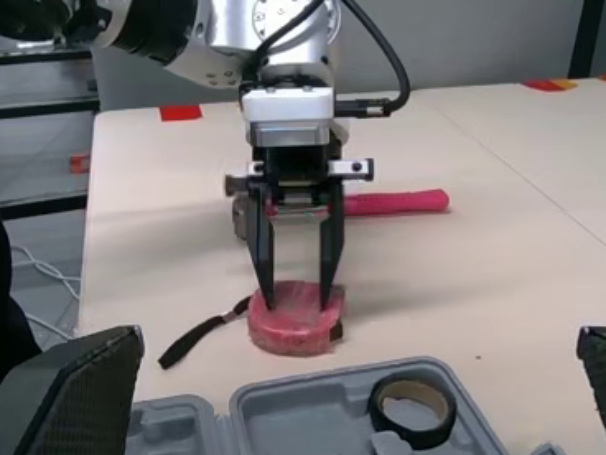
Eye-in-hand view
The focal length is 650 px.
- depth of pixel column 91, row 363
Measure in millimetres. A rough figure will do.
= 80
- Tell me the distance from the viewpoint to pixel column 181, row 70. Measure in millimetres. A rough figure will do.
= 409
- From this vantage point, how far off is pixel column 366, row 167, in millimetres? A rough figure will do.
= 389
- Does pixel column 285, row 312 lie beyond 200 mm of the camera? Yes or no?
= yes
